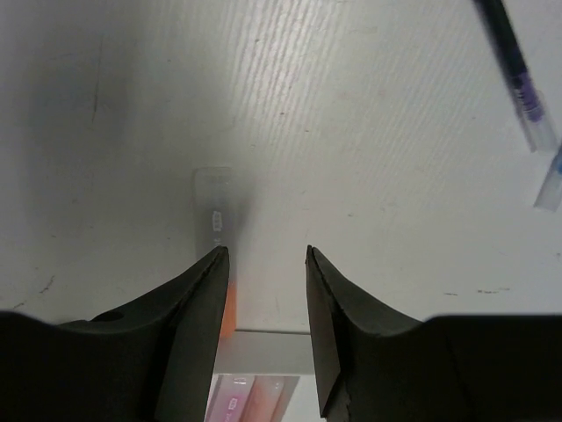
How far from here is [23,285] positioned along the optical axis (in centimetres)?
20.1

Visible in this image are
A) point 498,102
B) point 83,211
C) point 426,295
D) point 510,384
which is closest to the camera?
point 510,384

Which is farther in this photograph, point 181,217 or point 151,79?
point 181,217

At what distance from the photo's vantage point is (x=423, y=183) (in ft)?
0.748

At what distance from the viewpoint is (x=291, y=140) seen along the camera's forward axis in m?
0.196

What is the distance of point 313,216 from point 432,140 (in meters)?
0.089

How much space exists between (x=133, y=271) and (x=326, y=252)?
12.6 centimetres

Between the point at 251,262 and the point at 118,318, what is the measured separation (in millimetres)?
157

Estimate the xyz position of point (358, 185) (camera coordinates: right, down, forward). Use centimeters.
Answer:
(4.9, -1.9, 21.9)

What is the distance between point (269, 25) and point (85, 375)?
0.167 meters

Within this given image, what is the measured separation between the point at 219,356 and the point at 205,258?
5.08 inches

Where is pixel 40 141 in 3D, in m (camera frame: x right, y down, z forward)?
(-0.119, -0.037, 0.169)

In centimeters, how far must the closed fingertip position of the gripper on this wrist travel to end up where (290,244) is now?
8.0

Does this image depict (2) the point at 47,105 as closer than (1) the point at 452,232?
Yes

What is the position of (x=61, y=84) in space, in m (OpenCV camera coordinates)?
(-0.103, -0.062, 0.160)

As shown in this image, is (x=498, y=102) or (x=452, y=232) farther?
(x=452, y=232)

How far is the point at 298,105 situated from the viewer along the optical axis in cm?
18.7

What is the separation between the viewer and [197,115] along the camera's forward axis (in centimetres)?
17.9

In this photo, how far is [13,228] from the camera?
0.607 feet

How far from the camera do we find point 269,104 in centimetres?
18.4

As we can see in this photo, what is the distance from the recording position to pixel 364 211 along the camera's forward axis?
0.751 feet

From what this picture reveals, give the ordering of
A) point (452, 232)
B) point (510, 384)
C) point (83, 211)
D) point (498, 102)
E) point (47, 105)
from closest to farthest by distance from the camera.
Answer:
point (510, 384) → point (47, 105) → point (83, 211) → point (498, 102) → point (452, 232)

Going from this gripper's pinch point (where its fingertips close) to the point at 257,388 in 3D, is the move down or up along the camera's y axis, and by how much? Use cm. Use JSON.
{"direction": "down", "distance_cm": 11.6}

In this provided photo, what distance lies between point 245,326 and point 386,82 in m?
0.188

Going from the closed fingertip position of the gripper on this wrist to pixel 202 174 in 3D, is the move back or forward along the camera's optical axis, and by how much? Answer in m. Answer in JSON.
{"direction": "forward", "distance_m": 0.045}

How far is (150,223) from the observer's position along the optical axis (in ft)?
0.659

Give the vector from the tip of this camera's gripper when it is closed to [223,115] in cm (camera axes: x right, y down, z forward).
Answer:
(-2.4, -7.0, 3.2)
